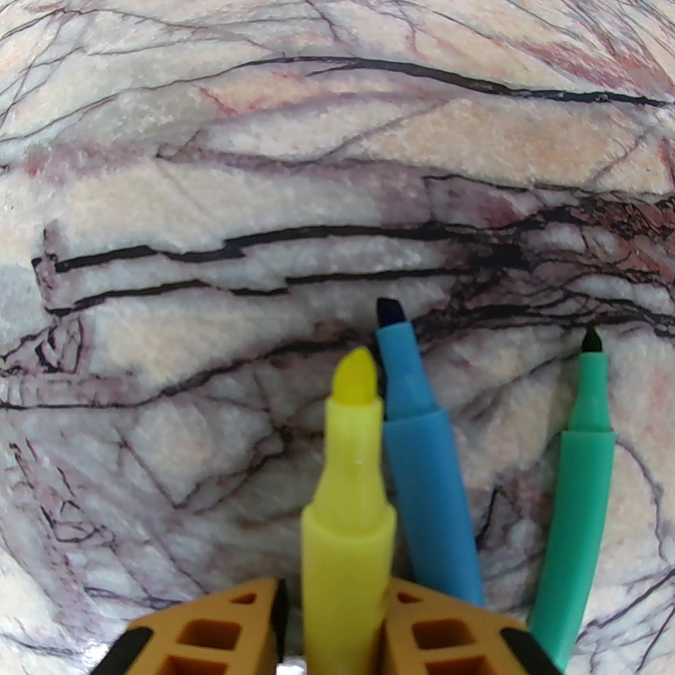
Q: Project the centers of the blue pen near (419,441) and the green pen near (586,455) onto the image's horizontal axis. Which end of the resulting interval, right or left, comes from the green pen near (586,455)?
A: right
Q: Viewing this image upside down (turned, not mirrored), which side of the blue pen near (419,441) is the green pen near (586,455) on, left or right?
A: left
